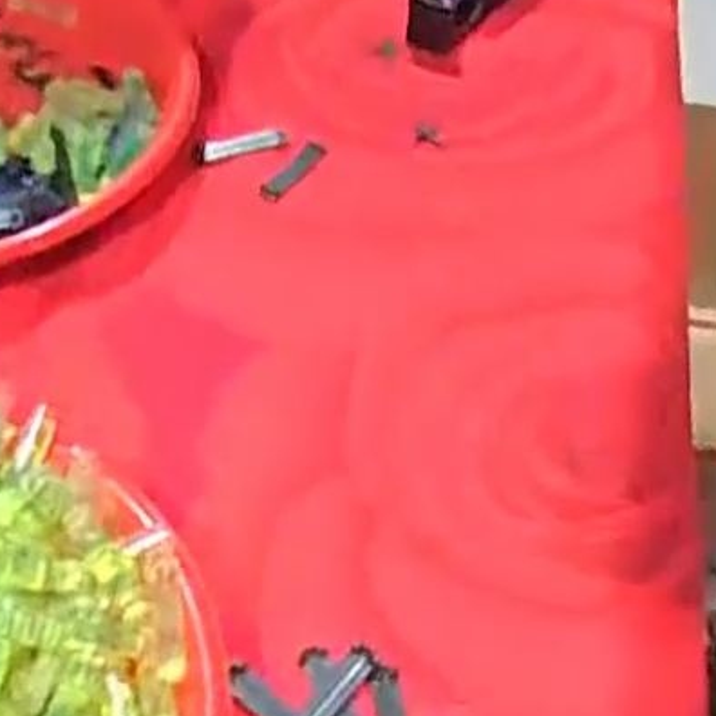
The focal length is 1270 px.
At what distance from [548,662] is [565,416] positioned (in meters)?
0.108

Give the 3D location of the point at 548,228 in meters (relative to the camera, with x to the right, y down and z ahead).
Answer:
(0.086, -0.058, 0.577)

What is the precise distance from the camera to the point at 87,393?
488 millimetres

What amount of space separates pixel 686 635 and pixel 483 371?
5.08 inches

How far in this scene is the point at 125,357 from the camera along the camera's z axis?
1.659 ft

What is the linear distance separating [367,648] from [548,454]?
0.110 metres

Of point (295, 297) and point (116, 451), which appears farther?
point (295, 297)

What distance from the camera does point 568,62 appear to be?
2.201 ft

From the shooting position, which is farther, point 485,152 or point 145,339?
point 485,152

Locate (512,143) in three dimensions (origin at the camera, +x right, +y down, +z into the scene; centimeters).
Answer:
(7.5, -10.4, 61.9)

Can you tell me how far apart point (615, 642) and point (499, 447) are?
3.49 inches

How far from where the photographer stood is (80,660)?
374 mm

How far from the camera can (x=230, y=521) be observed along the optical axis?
1.508 ft

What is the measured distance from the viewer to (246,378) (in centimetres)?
50.5

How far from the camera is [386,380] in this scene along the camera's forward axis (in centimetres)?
51.1

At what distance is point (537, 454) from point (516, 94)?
23.2cm

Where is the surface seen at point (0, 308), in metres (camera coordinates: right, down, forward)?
(-0.147, -0.020, 0.516)

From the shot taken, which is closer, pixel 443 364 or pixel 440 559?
pixel 440 559

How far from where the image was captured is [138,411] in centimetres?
48.7

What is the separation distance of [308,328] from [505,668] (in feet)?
0.562

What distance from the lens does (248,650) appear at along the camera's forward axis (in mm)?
418

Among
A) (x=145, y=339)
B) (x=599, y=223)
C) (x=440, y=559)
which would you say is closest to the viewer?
(x=440, y=559)

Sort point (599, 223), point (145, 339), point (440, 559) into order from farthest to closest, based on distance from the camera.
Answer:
point (599, 223) → point (145, 339) → point (440, 559)
